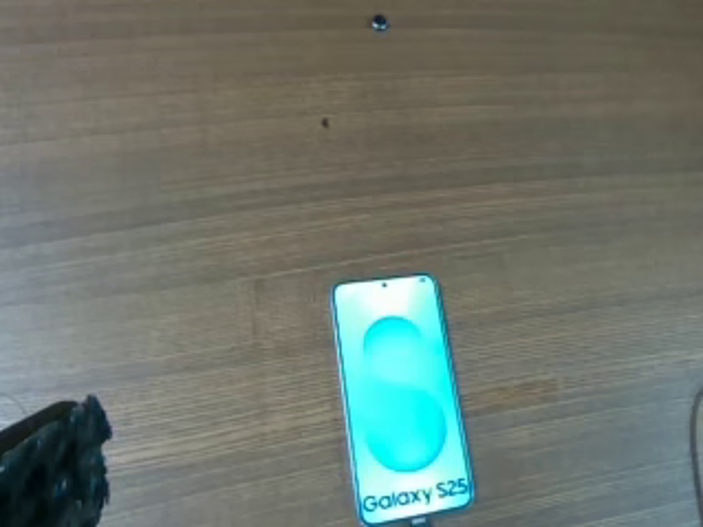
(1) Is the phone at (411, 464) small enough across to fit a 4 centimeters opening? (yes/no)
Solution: No
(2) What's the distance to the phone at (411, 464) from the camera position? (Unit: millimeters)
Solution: 425 millimeters
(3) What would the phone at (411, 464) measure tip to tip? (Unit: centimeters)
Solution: 14.1 centimeters
